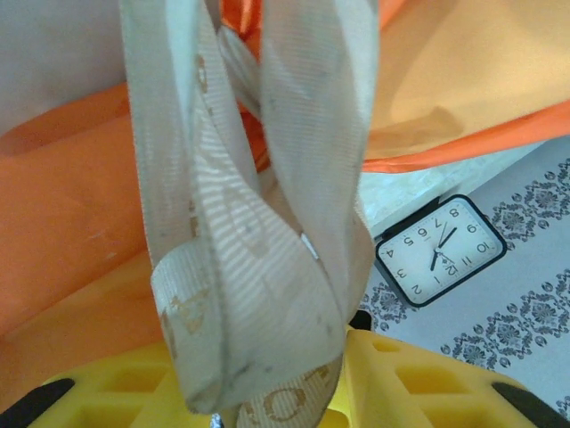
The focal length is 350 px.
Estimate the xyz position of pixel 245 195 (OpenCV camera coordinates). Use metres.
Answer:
(-0.006, -0.004, 0.061)

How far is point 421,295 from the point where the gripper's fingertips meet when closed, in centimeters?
39.1

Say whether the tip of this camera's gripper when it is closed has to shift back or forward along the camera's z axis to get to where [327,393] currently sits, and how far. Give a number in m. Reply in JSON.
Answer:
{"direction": "back", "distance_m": 0.021}

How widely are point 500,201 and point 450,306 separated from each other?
19.2 centimetres

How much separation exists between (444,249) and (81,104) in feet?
1.466

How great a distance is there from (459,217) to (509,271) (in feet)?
0.591

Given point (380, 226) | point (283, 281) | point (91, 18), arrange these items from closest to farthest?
point (283, 281) < point (91, 18) < point (380, 226)

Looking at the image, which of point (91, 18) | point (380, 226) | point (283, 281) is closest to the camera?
point (283, 281)

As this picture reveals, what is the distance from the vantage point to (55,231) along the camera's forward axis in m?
0.073

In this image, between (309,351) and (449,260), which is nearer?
(309,351)

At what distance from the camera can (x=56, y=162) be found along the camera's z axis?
0.238 ft

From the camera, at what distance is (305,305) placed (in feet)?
0.214

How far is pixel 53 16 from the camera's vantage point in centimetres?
8.5

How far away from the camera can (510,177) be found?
0.577 meters

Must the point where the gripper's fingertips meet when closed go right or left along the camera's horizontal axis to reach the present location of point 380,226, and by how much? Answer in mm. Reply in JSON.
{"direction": "right", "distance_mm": 123}

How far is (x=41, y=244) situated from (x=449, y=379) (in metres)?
0.087

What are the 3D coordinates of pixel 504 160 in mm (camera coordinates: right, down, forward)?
(321, -81, 495)

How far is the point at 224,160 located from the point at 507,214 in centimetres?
63.3

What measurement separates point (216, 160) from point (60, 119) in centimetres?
5.9

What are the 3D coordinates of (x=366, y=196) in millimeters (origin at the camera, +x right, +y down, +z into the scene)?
(78, -18, 314)

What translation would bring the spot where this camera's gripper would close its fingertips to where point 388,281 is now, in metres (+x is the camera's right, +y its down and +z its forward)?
(0.144, 0.050, 0.367)

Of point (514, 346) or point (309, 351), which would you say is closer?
point (309, 351)

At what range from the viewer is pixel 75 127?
0.086 metres

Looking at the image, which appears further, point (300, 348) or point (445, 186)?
point (445, 186)

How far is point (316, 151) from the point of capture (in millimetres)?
73

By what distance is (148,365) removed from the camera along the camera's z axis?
0.238ft

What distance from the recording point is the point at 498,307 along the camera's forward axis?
1.766 ft
